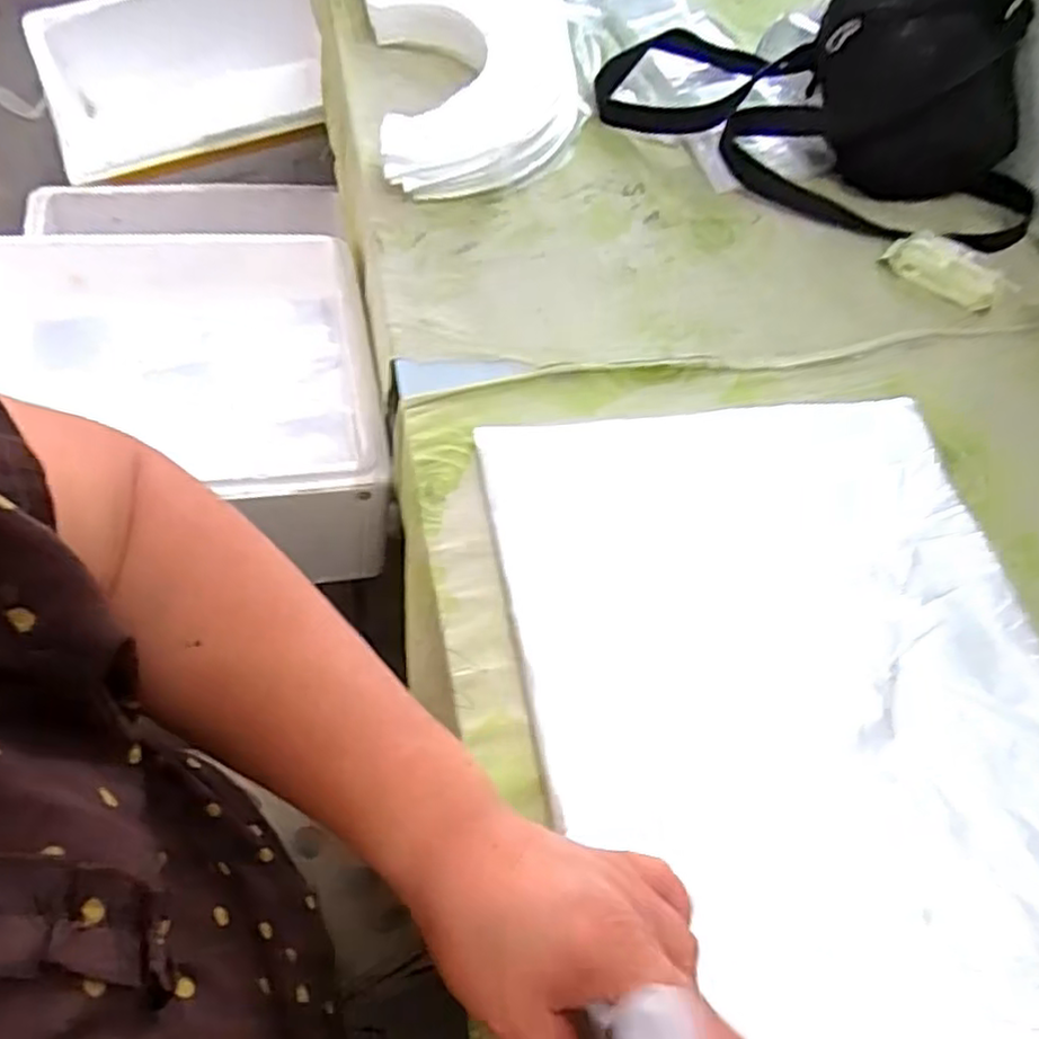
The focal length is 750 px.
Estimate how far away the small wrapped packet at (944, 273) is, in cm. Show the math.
Edges: (890, 245), (1002, 296)
Real size ≈ 9.9 cm
Apparent size = √((1002 - 890)² + (296 - 245)²) = 123 px
Distance = focal length · real size / apparent size = 750 · 9.9 / 123 = 60.4 cm
